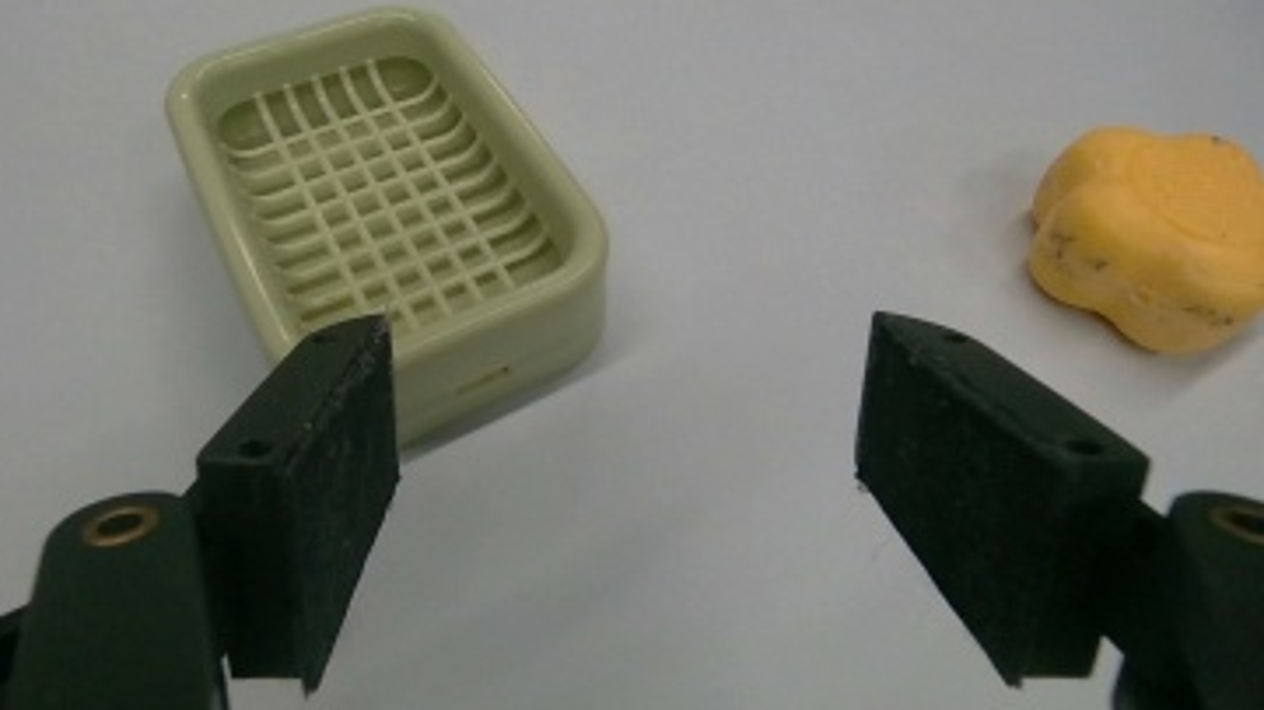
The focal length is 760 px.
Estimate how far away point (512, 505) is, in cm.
17.5
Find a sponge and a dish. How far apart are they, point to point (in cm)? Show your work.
Sponge: at (1164, 239), depth ≈ 18.8 cm
Dish: at (393, 218), depth ≈ 20.2 cm
Gap across the image ≈ 19.5 cm
Depth gap = 20.2 − 18.8 = 1.4 cm
Total distance = √(gap across the image² + depth gap²) = √(19.5² + 1.4²) = 19.6 cm
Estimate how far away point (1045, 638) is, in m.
0.070
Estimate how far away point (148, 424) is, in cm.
18.3
